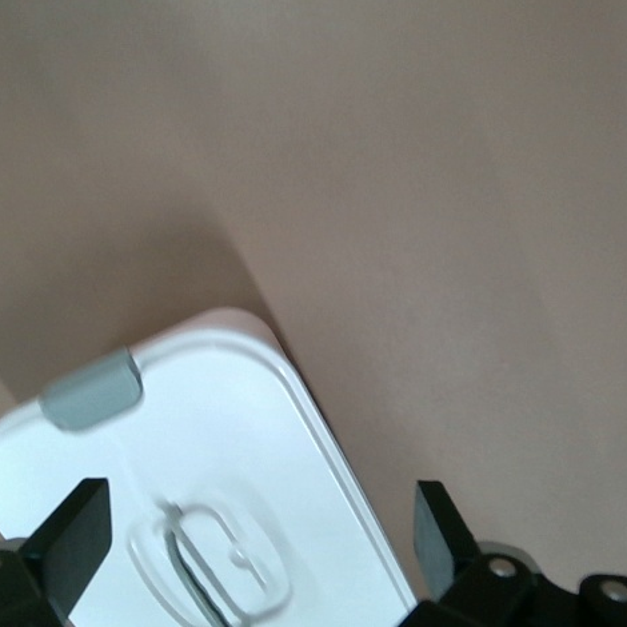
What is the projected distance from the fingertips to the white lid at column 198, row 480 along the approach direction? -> 17.5 cm along the approach axis.
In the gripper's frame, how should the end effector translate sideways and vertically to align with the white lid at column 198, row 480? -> It's 5.5 cm left and 6.6 cm down in the gripper's frame.
